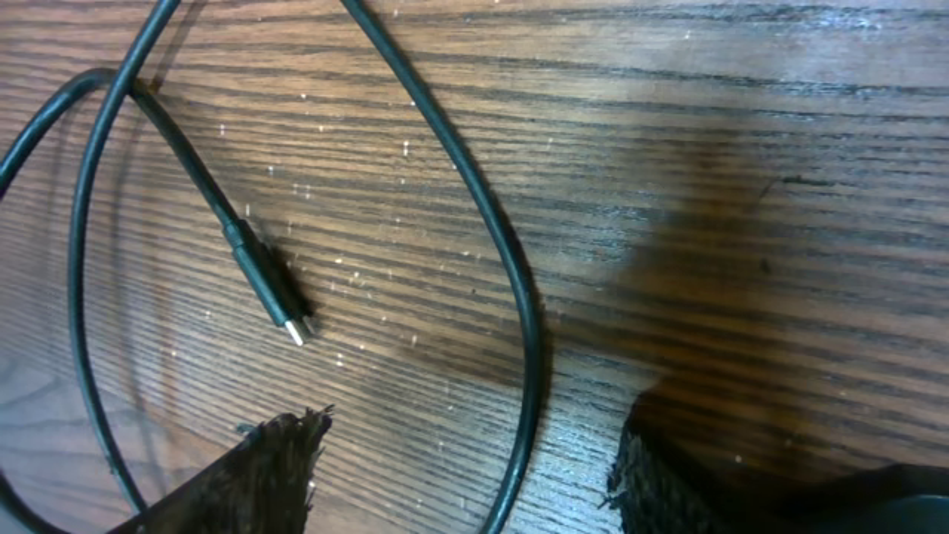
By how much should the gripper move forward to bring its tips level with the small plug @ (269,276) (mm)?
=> 36
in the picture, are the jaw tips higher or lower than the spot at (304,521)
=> higher
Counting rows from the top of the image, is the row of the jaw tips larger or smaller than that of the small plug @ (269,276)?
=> larger
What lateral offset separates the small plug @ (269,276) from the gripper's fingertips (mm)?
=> left by 51
